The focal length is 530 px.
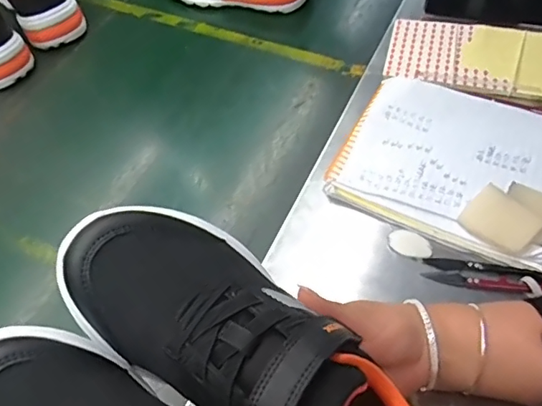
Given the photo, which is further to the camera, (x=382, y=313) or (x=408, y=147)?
(x=408, y=147)

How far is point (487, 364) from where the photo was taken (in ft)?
1.136

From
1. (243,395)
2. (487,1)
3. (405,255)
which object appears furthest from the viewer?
(487,1)

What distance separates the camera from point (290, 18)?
72.0 centimetres

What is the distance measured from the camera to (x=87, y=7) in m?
0.763

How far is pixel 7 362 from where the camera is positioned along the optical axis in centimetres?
22.3

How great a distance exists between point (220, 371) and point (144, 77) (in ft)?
1.619

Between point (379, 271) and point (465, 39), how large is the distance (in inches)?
12.24

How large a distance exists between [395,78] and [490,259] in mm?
224

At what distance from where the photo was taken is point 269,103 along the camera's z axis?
603mm

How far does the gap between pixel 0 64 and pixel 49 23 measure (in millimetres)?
80

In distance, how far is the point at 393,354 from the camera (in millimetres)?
325

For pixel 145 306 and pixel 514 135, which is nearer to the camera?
pixel 145 306

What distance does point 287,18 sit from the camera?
0.720 m

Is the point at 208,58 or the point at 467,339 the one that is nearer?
the point at 467,339

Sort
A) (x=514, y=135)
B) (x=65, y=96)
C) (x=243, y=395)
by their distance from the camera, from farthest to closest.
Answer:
(x=65, y=96) → (x=514, y=135) → (x=243, y=395)

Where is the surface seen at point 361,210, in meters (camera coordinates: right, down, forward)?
(0.083, 0.007, 0.482)

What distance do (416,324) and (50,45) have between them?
1.964ft

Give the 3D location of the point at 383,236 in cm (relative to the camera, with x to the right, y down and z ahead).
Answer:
(10.0, 3.0, 46.5)

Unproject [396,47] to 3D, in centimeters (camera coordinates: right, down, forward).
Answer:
(14.3, -17.7, 60.2)

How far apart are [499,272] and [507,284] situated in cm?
1.6

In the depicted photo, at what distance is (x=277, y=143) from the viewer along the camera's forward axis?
0.581 meters

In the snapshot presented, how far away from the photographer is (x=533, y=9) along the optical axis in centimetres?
70.4
